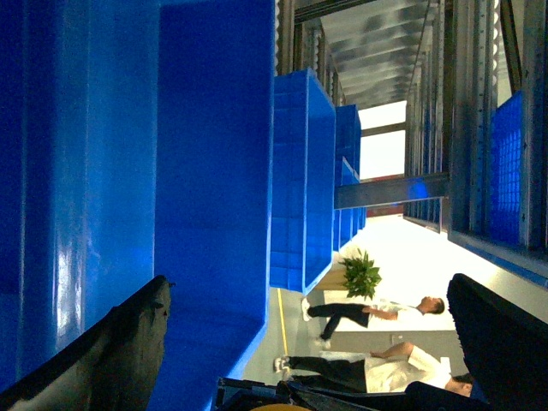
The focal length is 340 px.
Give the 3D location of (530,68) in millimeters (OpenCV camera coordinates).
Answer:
(404, -224, 533)

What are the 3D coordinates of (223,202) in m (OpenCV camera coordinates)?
(-0.067, -0.011, 0.463)

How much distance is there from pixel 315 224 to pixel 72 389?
91.6 centimetres

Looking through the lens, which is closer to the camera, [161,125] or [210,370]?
[210,370]

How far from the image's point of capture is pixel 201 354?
0.374 m

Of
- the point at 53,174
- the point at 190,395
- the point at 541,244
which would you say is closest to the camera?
the point at 53,174

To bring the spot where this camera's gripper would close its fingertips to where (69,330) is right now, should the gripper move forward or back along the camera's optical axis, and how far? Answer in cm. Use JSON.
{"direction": "forward", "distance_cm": 3.0}

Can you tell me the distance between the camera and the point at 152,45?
0.458m

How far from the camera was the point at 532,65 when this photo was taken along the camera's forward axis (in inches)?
20.93

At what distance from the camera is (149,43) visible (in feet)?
1.482

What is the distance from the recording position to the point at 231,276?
18.14 inches

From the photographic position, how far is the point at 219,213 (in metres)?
0.463

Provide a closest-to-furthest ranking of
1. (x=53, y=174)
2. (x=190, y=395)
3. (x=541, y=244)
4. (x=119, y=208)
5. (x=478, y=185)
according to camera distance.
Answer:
(x=53, y=174) → (x=190, y=395) → (x=119, y=208) → (x=541, y=244) → (x=478, y=185)

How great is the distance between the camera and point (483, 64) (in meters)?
0.863

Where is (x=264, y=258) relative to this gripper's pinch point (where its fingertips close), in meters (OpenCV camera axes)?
(-0.022, 0.042, 0.356)

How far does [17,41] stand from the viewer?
12.4 cm

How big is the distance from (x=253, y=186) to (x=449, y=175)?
2.543ft

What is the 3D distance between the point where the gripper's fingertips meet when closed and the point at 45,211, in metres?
0.098

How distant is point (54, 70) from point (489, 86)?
38.75 inches

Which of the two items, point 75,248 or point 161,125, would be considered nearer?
point 75,248

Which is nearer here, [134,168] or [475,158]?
[134,168]

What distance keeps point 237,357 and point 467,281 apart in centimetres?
32.2

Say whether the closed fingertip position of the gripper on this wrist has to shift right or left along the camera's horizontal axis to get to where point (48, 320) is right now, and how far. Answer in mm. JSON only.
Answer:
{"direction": "left", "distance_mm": 92}

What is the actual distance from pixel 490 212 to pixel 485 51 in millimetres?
413

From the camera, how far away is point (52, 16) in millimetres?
124

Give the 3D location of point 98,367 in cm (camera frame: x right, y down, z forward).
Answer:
(-3.5, 3.2, 6.8)

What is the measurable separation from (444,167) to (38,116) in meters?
1.164
